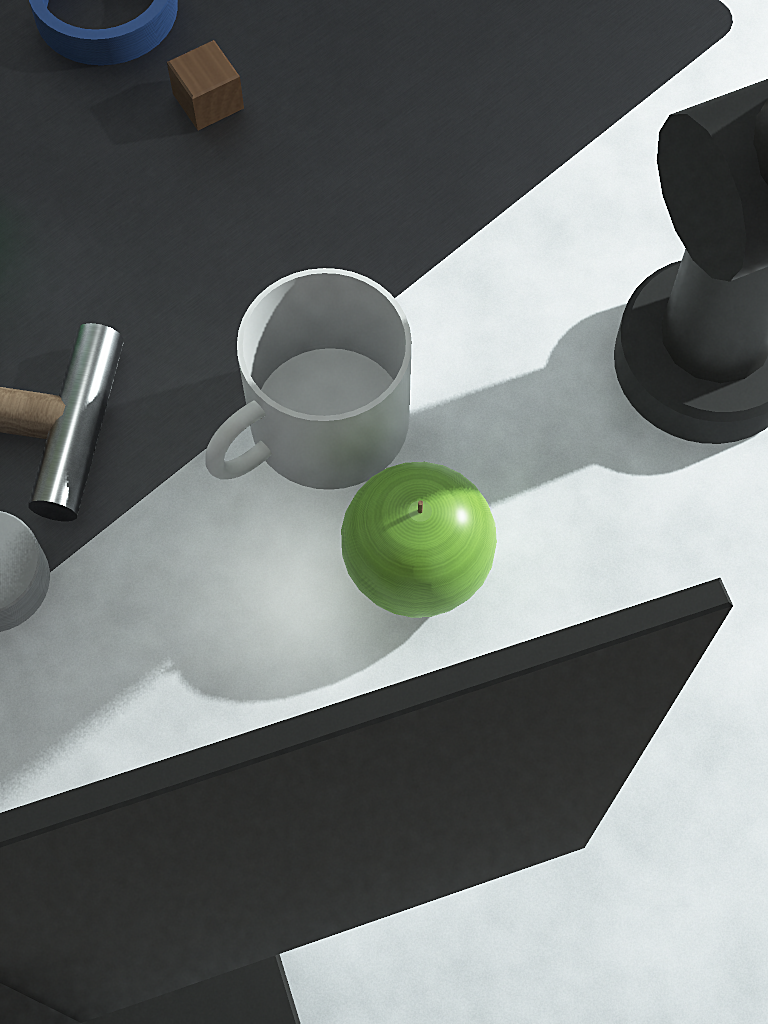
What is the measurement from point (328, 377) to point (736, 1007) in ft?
1.300

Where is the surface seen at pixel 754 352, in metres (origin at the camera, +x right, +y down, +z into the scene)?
(0.195, -0.084, 0.807)

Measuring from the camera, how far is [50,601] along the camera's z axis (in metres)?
0.820

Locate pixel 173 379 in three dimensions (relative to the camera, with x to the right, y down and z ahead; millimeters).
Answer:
(-120, -76, 873)

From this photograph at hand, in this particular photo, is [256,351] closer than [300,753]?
No

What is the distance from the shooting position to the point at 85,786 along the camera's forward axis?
362 mm

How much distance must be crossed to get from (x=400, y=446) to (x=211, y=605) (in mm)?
137

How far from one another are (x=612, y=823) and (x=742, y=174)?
32.5cm

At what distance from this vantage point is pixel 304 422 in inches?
30.40

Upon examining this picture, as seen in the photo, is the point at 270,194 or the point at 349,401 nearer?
the point at 349,401

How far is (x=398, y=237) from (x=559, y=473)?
178mm

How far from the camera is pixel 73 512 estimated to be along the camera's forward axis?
0.822 m

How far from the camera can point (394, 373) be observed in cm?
85.9

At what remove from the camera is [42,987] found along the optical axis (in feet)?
1.754

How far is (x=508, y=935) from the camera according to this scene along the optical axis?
0.751 meters

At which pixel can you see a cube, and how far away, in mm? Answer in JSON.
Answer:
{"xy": [205, 85], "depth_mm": 915}

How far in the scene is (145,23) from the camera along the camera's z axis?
944mm

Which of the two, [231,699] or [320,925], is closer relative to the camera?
[320,925]
